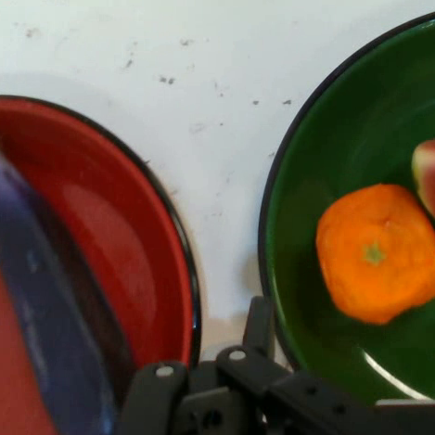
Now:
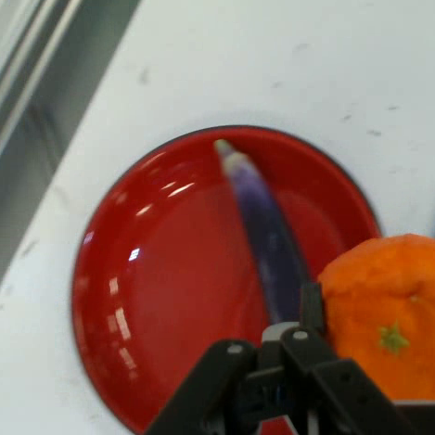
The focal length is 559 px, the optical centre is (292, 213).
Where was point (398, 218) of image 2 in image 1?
[209, 193]
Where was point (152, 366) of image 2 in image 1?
out of view
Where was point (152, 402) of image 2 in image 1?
out of view
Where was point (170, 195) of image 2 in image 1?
out of view
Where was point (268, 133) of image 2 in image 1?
[2, 103]
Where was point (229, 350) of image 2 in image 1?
on the gripper
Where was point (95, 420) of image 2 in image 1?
out of view
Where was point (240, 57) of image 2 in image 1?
out of view
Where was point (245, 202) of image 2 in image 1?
out of view
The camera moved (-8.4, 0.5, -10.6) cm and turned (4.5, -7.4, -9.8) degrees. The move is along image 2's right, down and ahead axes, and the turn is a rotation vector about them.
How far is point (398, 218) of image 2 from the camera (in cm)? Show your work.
Same point in image 1: (209, 193)
Lens distortion: small
Without the rotation = (209, 193) rotated by (-4.5, 7.4, 9.8) degrees = (282, 229)
Parallax in x = 282 - 398 = -116 px
Pixels from centre = 282 - 292 = -10 px
Depth = (focal length · move right - pixels from centre · move ahead) / parallax = (559 · (-8.4) - (-10) · (-10.6)) / (-116) = (-4695.6 - 106) / (-116) = -4801.6 / (-116) = 41.4 cm
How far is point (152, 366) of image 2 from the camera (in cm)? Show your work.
Same point in image 1: out of view, so can't triangulate
Depth ≈ 43.6 cm
